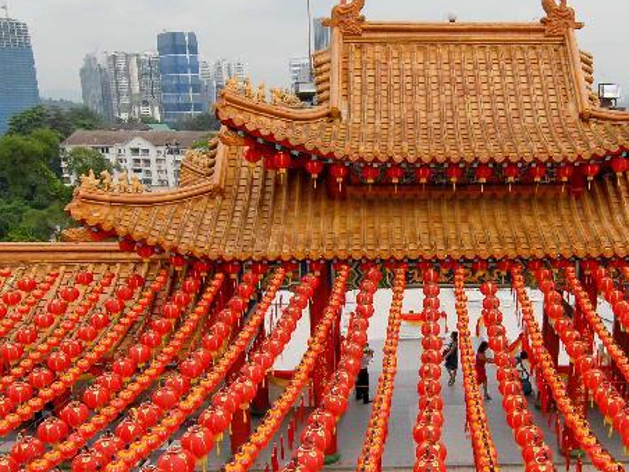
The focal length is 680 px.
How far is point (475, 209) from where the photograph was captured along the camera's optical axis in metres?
11.2

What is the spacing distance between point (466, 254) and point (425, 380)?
7.57 ft

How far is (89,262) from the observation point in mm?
12525

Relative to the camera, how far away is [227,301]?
1184 centimetres

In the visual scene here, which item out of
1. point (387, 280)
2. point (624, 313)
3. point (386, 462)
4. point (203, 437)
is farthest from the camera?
point (387, 280)

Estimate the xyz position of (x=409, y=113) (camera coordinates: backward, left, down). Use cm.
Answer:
(-1168, -166, -209)

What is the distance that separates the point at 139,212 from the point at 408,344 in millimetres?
9919

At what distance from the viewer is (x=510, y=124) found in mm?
11289

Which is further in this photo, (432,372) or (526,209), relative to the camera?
(526,209)

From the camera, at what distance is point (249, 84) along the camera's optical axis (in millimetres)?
11248

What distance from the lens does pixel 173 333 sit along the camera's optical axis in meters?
11.0

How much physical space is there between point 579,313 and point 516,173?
2573 mm

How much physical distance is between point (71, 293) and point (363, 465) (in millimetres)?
6376

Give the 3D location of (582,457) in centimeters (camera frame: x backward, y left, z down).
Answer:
(-1091, -460, 381)

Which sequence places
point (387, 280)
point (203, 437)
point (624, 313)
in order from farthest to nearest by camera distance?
point (387, 280)
point (624, 313)
point (203, 437)

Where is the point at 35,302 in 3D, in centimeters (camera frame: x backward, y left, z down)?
(-1184, 447, 112)

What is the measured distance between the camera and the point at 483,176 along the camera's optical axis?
10843mm

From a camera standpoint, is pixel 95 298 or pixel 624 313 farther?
pixel 95 298

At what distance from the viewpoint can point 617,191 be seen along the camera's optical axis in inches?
438

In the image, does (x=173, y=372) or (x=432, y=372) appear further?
(x=173, y=372)

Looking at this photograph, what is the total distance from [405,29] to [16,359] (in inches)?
342

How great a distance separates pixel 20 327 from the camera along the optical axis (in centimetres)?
1149

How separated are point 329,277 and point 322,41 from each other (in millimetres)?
25596
